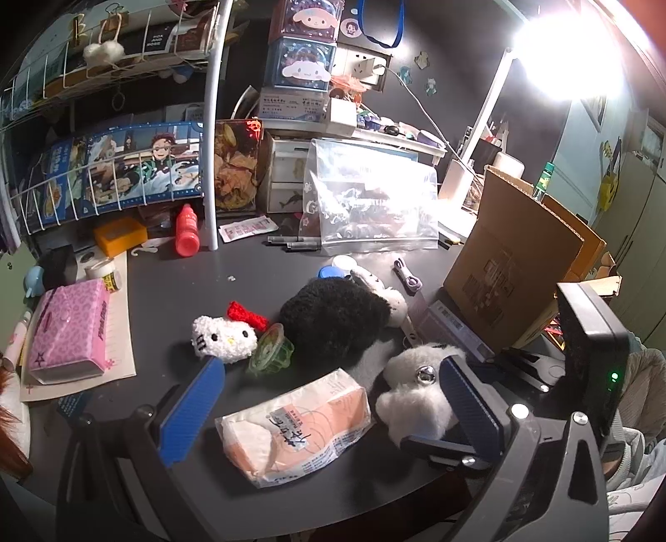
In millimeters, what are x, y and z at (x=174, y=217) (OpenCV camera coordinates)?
(-253, -104, 342)

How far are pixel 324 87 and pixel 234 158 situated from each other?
179 millimetres

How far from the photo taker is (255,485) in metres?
0.13

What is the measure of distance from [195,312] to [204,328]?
0.204 ft

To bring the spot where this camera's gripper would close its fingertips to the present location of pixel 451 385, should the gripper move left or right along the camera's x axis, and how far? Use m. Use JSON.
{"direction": "right", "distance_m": 0.052}

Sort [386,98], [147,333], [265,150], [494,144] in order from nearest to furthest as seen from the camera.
[147,333] < [265,150] < [386,98] < [494,144]

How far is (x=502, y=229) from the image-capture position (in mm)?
225

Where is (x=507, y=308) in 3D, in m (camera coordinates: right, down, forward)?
(0.195, 0.029, 0.235)

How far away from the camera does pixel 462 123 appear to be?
0.54m

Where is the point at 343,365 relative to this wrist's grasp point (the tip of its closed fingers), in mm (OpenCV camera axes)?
(10, 42, 96)

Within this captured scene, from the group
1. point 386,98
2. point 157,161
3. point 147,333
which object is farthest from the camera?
point 386,98

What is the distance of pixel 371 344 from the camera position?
0.750 feet

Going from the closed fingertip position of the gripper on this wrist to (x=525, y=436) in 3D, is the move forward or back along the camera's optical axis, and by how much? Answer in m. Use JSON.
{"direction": "back", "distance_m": 0.080}

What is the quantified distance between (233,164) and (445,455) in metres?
0.41

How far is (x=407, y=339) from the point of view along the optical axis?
0.854 feet

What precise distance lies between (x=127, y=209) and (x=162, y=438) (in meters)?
0.42

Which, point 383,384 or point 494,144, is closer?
point 383,384

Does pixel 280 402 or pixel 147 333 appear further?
pixel 147 333

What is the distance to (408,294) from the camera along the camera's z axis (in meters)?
0.32

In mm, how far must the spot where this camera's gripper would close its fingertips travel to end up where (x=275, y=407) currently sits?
78

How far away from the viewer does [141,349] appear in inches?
7.37

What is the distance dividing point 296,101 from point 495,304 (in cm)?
36.9

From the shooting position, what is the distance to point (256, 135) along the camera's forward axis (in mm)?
311

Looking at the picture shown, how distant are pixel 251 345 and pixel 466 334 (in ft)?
0.66

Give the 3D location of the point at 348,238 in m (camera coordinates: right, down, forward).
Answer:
(0.023, -0.061, 0.353)

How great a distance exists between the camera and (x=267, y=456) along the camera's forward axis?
0.13 m
